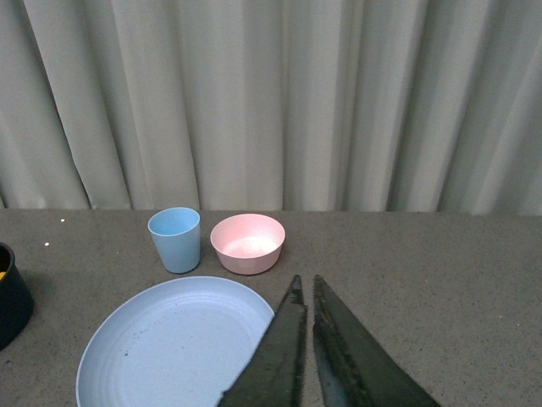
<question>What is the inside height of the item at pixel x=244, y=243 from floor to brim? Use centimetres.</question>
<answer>4.3</answer>
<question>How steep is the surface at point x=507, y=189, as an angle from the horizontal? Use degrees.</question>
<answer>87</answer>
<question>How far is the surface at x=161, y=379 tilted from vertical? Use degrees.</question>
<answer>88</answer>
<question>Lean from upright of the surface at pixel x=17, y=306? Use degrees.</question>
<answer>4</answer>
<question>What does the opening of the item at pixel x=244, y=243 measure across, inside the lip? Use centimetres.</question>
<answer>12.0</answer>
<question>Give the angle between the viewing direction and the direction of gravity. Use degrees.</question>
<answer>60</answer>
